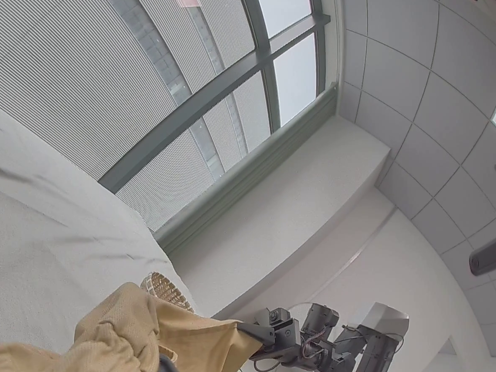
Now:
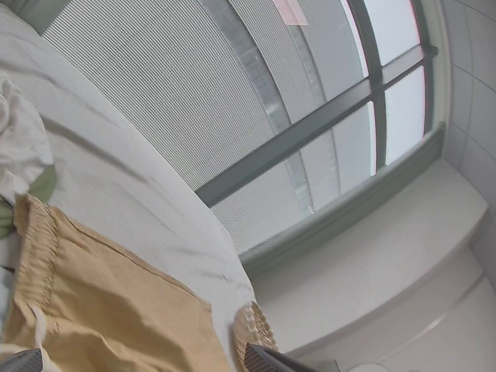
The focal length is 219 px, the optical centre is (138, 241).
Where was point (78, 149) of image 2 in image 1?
out of view
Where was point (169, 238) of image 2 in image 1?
[58, 231]
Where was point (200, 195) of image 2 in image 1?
[104, 178]
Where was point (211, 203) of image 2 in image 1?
[115, 188]
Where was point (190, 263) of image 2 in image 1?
[84, 249]
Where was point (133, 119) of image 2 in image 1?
[24, 119]
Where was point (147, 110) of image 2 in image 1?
[37, 109]
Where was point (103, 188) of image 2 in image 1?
out of view
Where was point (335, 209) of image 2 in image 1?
[235, 174]
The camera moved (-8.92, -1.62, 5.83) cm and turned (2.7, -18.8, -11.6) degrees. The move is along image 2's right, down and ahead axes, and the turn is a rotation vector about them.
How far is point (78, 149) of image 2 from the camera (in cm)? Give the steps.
Same point in image 1: out of view, so can't triangulate
Depth by eye ≈ 39.7 cm
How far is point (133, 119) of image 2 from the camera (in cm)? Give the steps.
Same point in image 1: (24, 119)
Lens distortion: too large to triangulate
Depth by eye ≈ 107.1 cm
